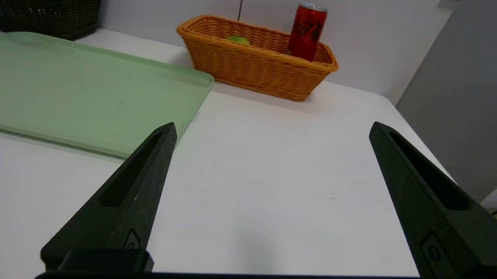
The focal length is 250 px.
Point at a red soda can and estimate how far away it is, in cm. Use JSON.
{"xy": [307, 31], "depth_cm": 45.7}
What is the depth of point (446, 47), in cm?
63.6
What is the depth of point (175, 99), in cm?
39.9
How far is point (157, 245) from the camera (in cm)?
20.6
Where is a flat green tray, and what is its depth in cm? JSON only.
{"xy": [77, 97], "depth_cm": 35.0}
